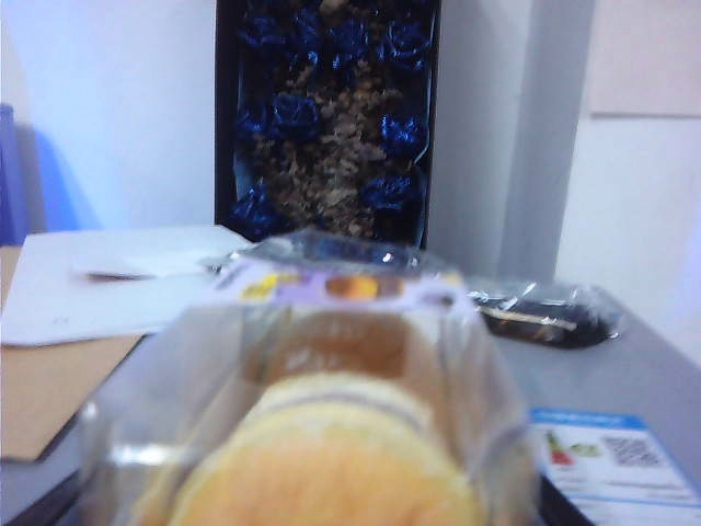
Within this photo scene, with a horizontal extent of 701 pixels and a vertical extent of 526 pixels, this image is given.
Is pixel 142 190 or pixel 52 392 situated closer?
pixel 52 392

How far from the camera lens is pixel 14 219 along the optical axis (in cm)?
59.9

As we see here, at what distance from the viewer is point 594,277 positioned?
1.465ft

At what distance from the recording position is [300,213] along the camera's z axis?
1.652 ft

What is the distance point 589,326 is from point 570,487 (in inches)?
4.32

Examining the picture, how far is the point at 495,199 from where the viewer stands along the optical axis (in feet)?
2.034

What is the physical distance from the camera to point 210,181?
63.5 cm

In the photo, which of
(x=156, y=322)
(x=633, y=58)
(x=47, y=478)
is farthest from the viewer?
(x=633, y=58)

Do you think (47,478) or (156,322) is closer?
(47,478)

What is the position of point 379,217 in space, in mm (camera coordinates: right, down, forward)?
(22, -43, 491)

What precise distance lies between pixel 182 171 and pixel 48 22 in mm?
228

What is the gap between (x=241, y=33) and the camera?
0.494 metres

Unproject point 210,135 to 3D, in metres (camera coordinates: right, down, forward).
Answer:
(-0.181, -0.156, 0.620)

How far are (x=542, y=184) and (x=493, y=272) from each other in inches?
7.08

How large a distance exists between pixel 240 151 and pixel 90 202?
273 millimetres

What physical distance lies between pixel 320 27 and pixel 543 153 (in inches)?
10.16

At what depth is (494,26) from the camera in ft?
1.861

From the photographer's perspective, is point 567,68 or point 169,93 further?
point 169,93

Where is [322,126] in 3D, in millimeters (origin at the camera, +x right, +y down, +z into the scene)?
(-35, -138, 510)

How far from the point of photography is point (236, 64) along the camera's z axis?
49.5cm

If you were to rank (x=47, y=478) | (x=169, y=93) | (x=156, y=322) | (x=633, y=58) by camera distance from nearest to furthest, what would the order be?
(x=47, y=478), (x=156, y=322), (x=633, y=58), (x=169, y=93)

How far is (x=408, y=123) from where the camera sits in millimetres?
509

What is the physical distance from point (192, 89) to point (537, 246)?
1.442ft
